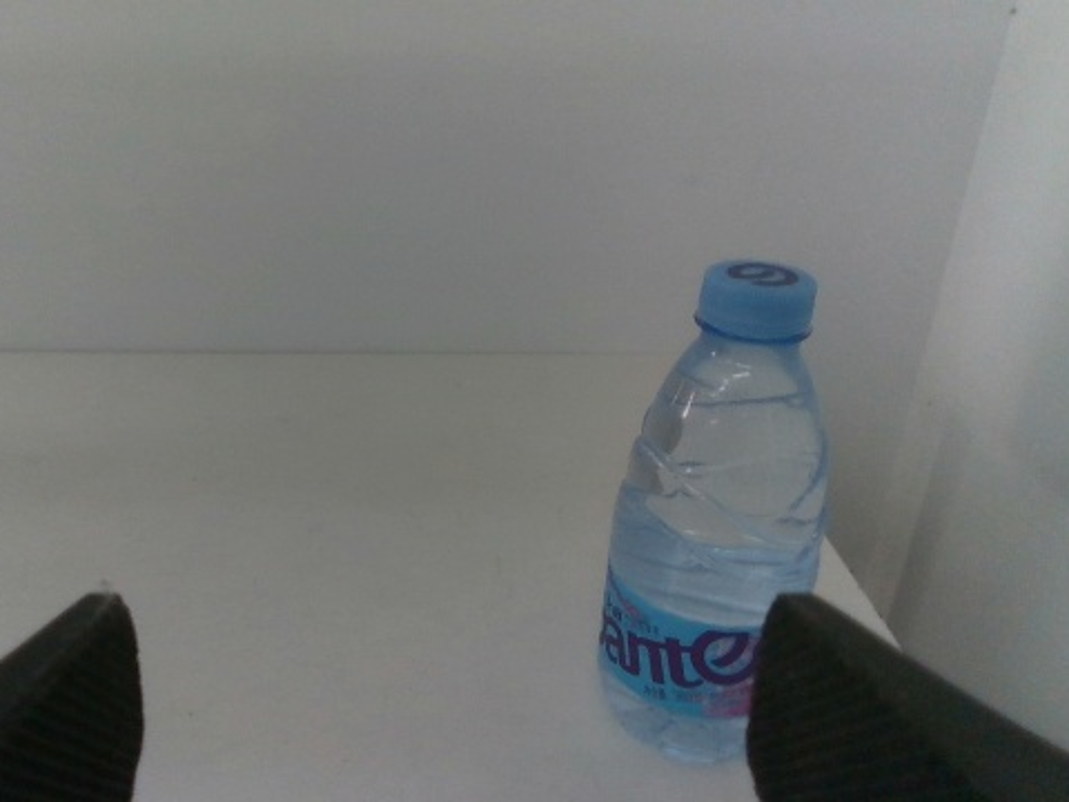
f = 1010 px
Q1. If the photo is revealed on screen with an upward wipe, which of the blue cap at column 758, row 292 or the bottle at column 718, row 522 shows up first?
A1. The bottle

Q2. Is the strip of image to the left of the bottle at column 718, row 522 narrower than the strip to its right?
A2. No

